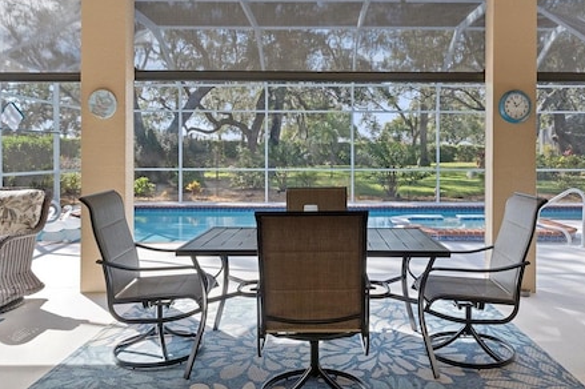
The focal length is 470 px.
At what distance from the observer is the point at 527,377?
2.84m

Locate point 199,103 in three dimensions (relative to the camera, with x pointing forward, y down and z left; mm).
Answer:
(10152, -1987, 1997)

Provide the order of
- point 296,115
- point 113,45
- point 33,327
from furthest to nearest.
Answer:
point 296,115 → point 113,45 → point 33,327

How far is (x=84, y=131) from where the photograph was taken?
4.72 meters

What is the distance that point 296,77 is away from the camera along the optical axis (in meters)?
4.81

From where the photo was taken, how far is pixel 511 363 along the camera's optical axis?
120 inches

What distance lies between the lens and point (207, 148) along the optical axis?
10384 mm

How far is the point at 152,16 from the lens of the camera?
6.54 metres

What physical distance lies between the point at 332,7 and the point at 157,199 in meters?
6.12

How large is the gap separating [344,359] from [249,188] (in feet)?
24.5

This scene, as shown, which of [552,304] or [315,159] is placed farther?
[315,159]

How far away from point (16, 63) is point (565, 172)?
1135cm

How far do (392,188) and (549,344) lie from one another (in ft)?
24.8

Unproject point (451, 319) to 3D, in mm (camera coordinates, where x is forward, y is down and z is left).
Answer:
(3060, 814, -1045)

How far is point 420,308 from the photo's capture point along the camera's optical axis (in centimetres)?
298

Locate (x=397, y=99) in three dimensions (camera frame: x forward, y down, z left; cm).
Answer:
(1020, -214, -237)

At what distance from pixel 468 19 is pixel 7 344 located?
631 cm

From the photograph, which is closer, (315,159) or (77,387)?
(77,387)

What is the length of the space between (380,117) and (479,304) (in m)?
7.67

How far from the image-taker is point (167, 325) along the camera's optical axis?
3873 millimetres

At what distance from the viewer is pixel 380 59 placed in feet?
26.6

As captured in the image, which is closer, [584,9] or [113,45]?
[113,45]

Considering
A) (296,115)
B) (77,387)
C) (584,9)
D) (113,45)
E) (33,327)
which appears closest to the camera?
(77,387)
